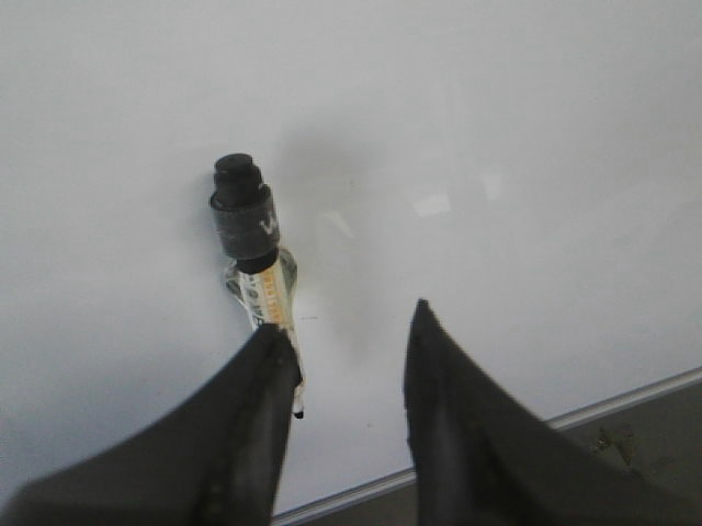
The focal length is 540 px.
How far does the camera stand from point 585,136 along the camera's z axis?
237 mm

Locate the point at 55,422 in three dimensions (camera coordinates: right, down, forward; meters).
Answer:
(-0.136, 0.085, 0.250)

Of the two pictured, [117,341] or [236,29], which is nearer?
[236,29]

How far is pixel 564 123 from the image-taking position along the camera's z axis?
230 millimetres

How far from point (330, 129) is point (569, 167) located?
0.375 ft

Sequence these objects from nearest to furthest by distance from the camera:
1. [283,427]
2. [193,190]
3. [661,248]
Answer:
[283,427]
[193,190]
[661,248]

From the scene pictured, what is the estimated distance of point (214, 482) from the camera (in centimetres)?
6.5

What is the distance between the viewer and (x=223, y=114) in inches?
7.47

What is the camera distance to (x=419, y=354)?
0.11 meters

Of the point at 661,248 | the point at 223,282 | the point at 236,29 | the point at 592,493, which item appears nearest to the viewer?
the point at 592,493

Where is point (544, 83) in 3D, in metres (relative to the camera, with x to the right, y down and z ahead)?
(0.077, -0.062, 0.217)

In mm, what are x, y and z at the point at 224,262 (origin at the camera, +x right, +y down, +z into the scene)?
(-53, 10, 225)

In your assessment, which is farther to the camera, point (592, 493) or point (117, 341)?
point (117, 341)

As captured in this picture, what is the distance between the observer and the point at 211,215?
211mm

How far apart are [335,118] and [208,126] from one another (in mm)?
46

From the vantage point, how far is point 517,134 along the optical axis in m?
0.23

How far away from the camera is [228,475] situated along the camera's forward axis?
0.233 feet

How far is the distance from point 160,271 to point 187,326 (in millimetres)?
32

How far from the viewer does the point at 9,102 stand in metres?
0.17

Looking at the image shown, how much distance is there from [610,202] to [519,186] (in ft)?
0.18

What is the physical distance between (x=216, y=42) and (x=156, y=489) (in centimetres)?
15.0

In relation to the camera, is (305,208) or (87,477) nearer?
(87,477)

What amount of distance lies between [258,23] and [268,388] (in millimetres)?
128
